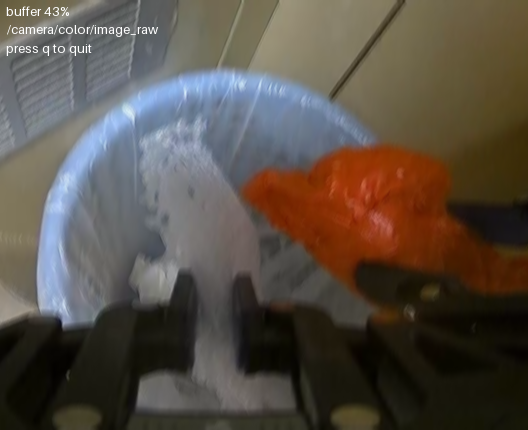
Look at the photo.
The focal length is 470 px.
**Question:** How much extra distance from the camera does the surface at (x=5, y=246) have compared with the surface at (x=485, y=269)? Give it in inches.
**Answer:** 3.9

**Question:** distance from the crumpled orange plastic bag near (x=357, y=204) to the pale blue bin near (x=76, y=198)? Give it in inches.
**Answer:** 5.9

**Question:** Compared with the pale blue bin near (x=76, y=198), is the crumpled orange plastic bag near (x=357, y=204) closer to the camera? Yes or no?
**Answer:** Yes

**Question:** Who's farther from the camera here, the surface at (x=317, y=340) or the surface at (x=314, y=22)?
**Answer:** surface at (x=314, y=22)

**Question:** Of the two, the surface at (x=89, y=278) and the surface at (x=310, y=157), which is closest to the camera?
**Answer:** surface at (x=89, y=278)

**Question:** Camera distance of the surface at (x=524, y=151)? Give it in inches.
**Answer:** 9.5

